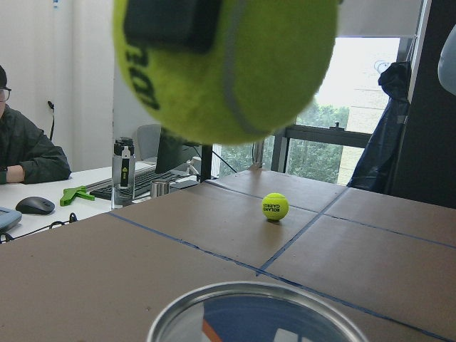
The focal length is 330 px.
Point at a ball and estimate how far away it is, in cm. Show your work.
Location: (274, 204)
Edges: (275, 193), (275, 220)
Apparent size = 220 - 193 = 27 px
Actual size ≈ 6.6 cm
Distance = focal length × actual size / apparent size = 330 × 6.6 / 27 = 80.7 cm
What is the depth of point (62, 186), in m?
1.24
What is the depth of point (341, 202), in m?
1.04
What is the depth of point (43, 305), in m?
0.43
